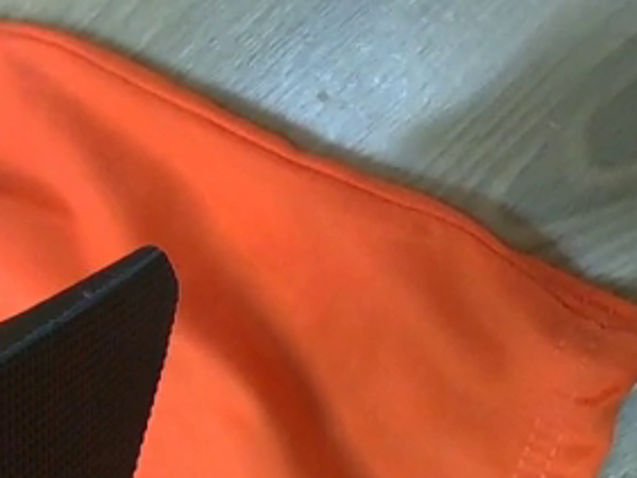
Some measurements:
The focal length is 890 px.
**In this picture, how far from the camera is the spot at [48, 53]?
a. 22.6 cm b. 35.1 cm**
a

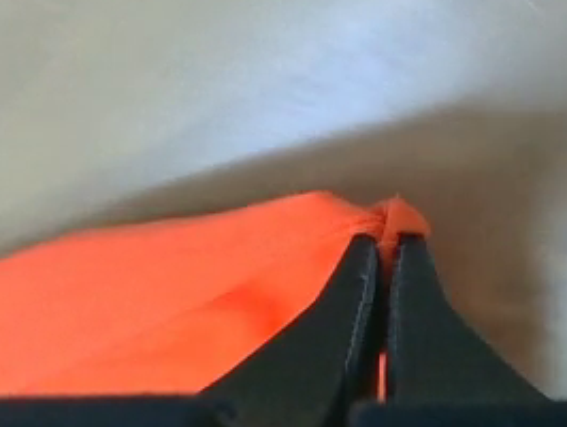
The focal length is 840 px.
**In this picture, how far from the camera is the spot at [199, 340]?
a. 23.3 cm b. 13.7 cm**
a

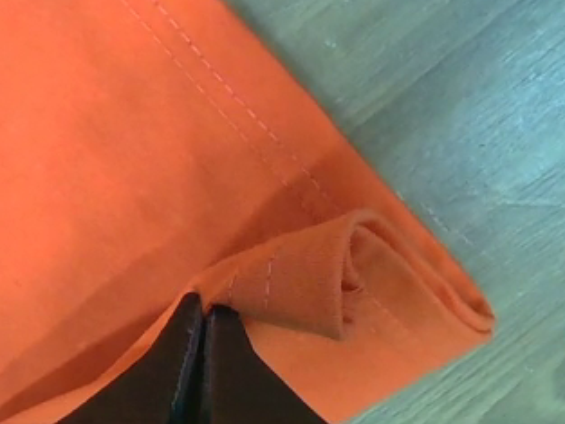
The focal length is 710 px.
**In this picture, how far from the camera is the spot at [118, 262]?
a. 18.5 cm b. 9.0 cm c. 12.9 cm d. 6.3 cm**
a

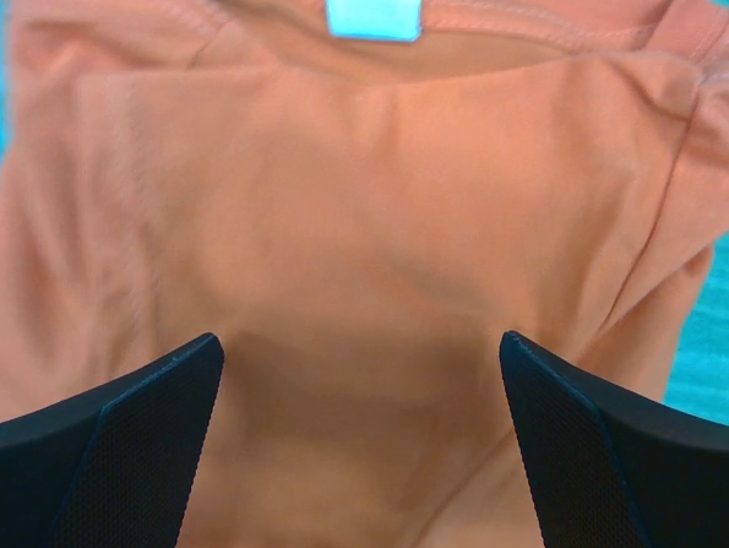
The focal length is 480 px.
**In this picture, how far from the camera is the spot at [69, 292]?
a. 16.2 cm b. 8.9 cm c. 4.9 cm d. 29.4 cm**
a

